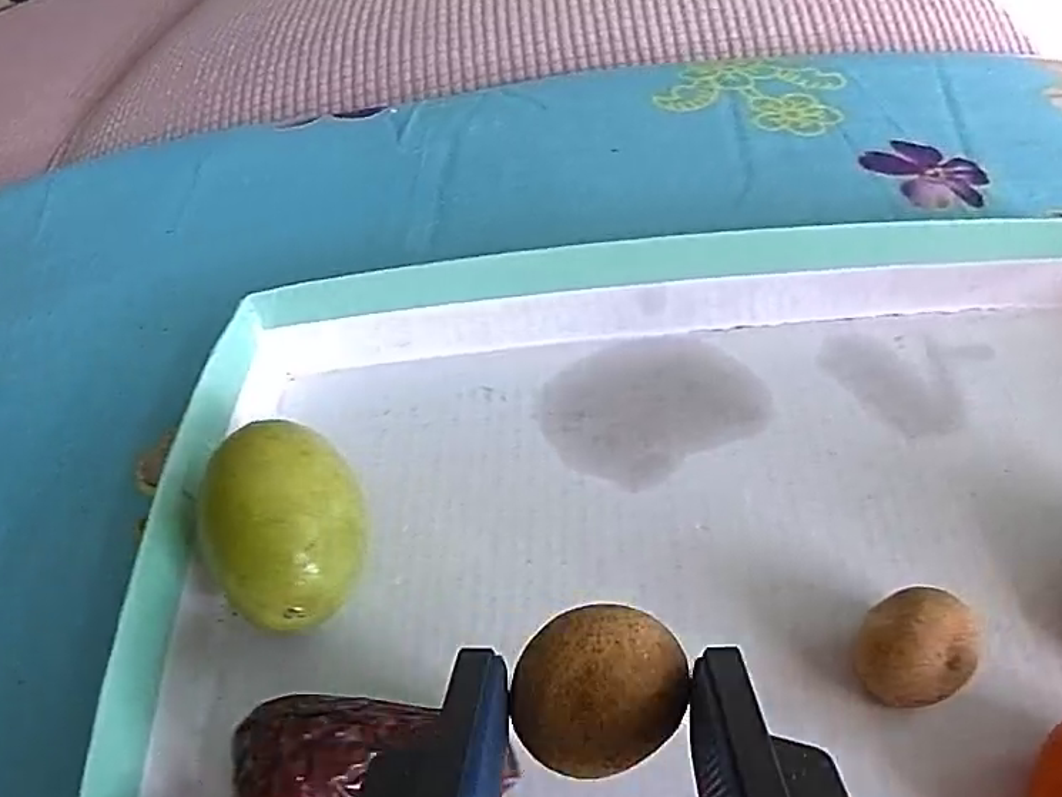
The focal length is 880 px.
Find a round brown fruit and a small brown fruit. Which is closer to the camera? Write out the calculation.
Round brown fruit: at (597, 690), depth ≈ 11.6 cm
Small brown fruit: at (915, 643), depth ≈ 15.8 cm
Depths: 11.6 < 15.8
Closer to the camera: round brown fruit
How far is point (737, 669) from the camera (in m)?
0.11
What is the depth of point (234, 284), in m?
0.30
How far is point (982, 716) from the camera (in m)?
0.17
